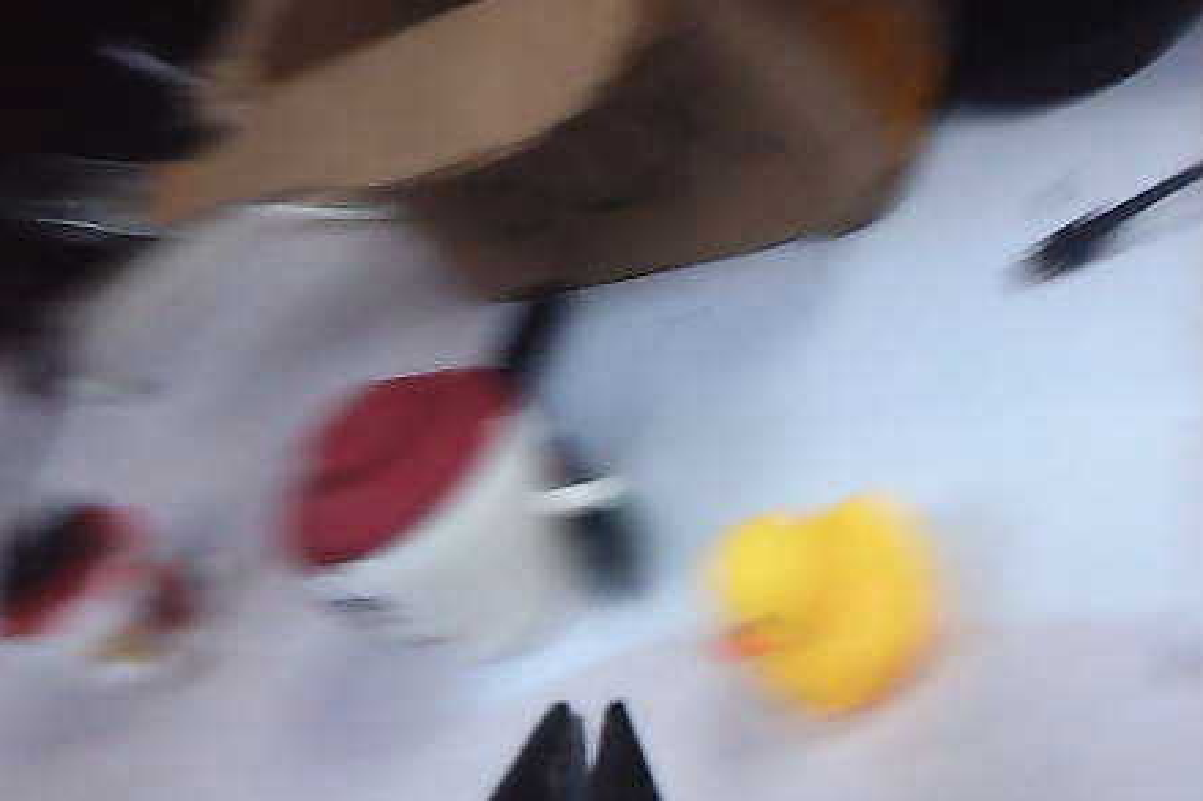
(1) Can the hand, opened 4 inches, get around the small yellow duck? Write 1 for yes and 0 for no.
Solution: 1
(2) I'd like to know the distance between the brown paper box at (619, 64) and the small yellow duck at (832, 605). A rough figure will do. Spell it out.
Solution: six inches
